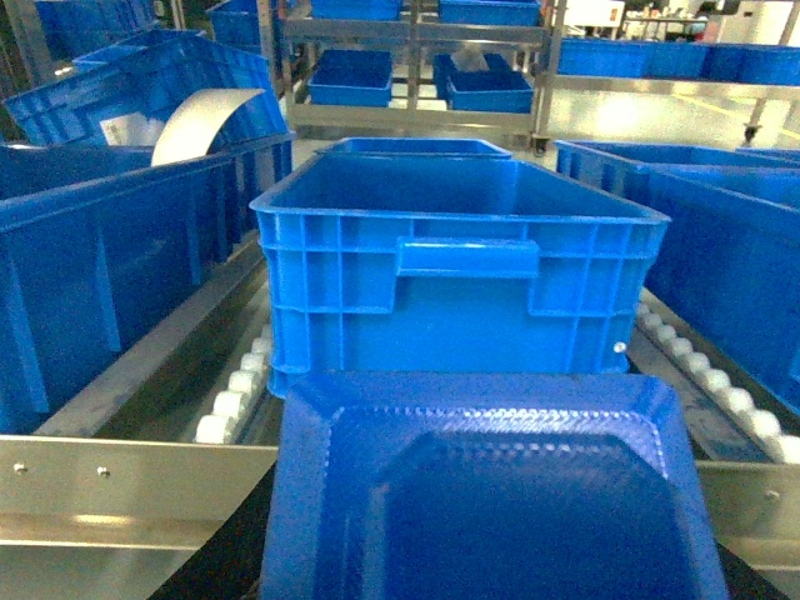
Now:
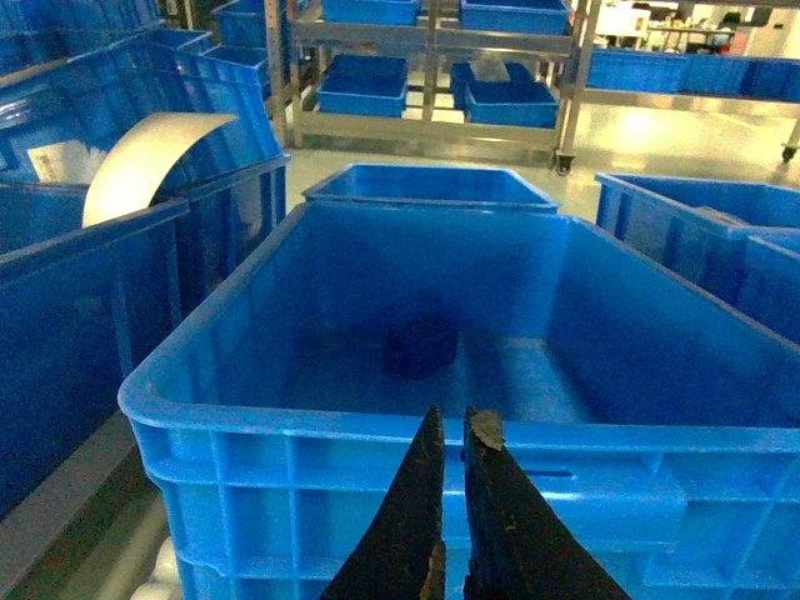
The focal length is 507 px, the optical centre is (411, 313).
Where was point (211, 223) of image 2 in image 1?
[242, 177]
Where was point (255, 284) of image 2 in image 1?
[298, 186]
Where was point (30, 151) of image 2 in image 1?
[102, 123]
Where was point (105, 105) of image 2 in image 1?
[162, 85]
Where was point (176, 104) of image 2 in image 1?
[215, 84]
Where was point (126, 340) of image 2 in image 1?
[196, 249]
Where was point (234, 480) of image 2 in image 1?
[310, 247]
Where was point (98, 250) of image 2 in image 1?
[181, 178]
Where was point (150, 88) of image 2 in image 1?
[196, 71]
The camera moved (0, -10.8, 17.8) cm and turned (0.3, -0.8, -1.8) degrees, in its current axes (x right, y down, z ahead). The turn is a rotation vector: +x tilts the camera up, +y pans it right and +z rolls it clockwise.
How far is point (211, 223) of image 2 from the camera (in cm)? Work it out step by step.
In image 1: (242, 177)
Lens distortion: small
Corrected for the turn = (242, 177) rotated by (-0.3, 0.8, 1.8) degrees = (254, 175)
Disparity in y = 175 - 223 = -48 px
Pixels from centre = 175 - 313 = -138 px
Depth = (focal length * move down - pixels from centre * move ahead) / disparity = (507 * (-10.8) - (-138) * 17.8) / (-48) = (-5475.6 - (-2456.4)) / (-48) = -3019.2 / (-48) = 62.9 cm
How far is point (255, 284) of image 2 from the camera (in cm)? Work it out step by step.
In image 1: (298, 186)
Lens distortion: small
Corrected for the turn = (298, 186) rotated by (-0.3, 0.8, 1.8) degrees = (310, 186)
Disparity in y = 186 - 284 = -98 px
Pixels from centre = 186 - 313 = -127 px
Depth = (focal length * move down - pixels from centre * move ahead) / disparity = (507 * (-10.8) - (-127) * 17.8) / (-98) = (-5475.6 - (-2260.6)) / (-98) = -3215 / (-98) = 32.8 cm
